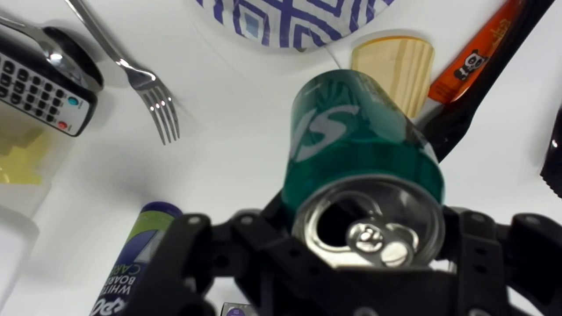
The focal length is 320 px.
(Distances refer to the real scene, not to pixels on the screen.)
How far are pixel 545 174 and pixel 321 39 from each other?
0.255 m

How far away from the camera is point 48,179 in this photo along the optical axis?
34.1 cm

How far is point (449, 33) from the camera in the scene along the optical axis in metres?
0.223

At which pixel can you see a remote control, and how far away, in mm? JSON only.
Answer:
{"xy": [42, 94], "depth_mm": 258}

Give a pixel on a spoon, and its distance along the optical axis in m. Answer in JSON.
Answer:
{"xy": [61, 50], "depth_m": 0.237}

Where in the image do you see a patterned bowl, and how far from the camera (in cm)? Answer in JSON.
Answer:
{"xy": [286, 24], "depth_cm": 21.5}

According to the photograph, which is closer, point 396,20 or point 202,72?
point 396,20

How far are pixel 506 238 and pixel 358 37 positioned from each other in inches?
6.49

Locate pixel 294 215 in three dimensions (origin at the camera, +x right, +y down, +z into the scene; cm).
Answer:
(0.4, 2.1, 12.3)

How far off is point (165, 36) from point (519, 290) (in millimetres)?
256

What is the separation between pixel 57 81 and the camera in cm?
25.1

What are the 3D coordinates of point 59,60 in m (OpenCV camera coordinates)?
(-0.168, -0.074, 0.240)

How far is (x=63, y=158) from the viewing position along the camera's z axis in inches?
12.67

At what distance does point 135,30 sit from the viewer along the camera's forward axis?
240 mm

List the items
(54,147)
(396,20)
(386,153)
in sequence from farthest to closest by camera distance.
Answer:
(54,147)
(396,20)
(386,153)

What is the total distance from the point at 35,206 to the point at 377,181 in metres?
0.413

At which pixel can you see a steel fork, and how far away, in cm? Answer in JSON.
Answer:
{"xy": [149, 83], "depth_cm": 26.1}

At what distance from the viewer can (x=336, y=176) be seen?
115 millimetres

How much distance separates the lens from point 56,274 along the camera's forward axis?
1.556 ft

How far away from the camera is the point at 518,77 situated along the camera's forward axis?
24.9 centimetres

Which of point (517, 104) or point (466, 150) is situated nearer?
point (517, 104)

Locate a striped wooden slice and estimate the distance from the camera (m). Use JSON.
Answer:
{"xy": [395, 73], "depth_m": 0.238}

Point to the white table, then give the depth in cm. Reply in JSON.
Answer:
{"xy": [220, 184], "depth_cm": 33.9}
